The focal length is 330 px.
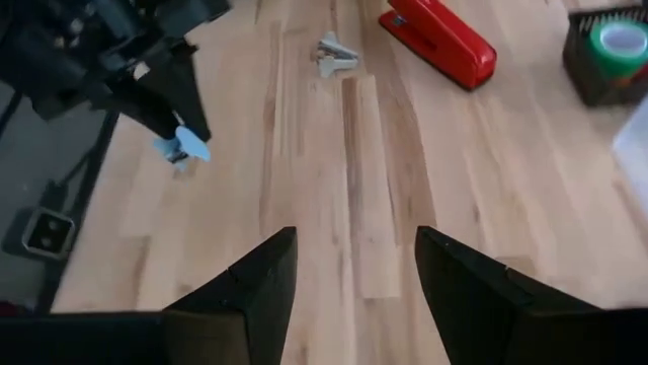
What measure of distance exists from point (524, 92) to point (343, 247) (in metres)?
0.286

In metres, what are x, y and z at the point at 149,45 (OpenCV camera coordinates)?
(-0.133, -0.101, 0.237)

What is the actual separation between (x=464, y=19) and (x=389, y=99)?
17.8 cm

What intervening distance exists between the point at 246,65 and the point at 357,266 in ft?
1.084

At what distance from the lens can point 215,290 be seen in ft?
0.210

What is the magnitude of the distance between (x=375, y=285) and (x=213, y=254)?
172mm

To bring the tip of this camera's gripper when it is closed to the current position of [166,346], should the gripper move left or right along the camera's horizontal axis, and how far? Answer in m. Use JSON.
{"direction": "left", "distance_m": 0.028}

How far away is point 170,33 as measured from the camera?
0.223 m

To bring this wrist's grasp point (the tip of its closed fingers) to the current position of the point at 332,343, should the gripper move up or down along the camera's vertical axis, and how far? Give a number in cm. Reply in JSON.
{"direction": "down", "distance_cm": 12.6}

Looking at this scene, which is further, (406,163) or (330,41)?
(330,41)

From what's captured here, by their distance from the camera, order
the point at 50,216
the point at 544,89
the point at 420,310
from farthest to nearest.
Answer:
the point at 544,89
the point at 50,216
the point at 420,310

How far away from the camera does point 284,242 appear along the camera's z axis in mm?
91

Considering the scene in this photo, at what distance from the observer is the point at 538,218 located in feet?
1.046

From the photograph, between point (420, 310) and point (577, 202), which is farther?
point (577, 202)

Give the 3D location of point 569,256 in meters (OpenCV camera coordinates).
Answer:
(0.222, 0.068, 0.300)

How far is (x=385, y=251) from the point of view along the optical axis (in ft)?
1.063

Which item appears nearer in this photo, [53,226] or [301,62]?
[53,226]

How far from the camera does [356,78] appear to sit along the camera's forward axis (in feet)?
1.424

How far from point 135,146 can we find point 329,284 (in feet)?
1.041

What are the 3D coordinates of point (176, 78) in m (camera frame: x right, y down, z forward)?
(-0.125, -0.085, 0.265)

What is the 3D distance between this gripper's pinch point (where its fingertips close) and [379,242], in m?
0.227

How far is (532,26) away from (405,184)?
297mm

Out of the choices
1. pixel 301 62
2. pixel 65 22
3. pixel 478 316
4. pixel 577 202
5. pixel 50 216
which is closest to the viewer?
pixel 478 316

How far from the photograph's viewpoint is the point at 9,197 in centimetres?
34.6

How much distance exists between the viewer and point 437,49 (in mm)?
404

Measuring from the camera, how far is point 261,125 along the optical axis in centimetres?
41.8

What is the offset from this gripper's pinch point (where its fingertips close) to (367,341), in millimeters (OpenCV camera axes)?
(22, 123, 181)
